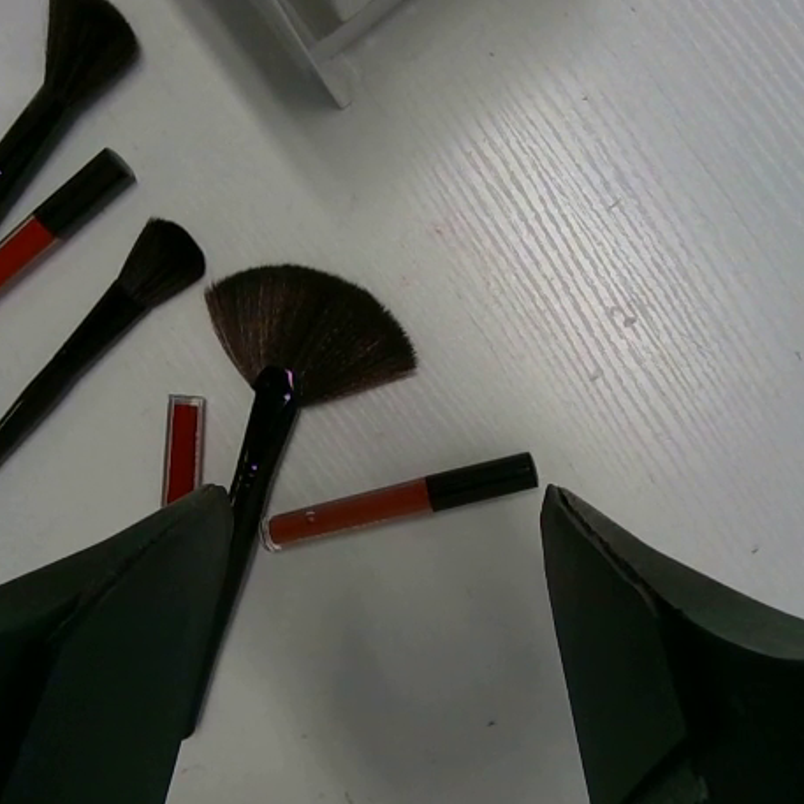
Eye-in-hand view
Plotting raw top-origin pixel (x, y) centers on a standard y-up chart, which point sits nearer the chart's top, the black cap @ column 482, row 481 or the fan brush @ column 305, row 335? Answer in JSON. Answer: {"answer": "the black cap"}
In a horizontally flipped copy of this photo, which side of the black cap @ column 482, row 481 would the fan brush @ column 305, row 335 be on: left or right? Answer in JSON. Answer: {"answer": "right"}
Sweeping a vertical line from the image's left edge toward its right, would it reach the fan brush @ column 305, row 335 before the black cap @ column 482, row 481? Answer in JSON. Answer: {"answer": "yes"}
